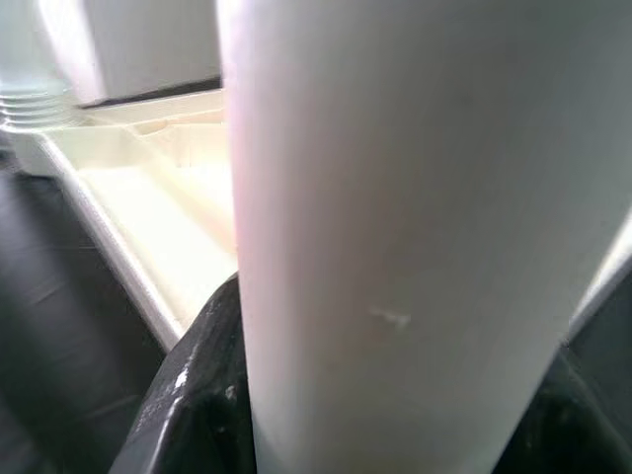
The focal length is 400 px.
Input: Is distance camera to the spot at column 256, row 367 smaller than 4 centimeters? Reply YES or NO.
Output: NO
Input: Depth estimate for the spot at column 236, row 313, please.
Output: 6.7 centimeters
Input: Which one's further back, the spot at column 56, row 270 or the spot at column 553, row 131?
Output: the spot at column 56, row 270
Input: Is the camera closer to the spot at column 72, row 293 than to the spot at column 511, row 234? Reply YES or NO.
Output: NO
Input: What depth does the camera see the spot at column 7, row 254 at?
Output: 22.5 centimeters
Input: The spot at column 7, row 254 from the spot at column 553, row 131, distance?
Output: 27.3 centimeters
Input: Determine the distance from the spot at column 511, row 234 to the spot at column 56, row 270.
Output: 23.7 centimeters
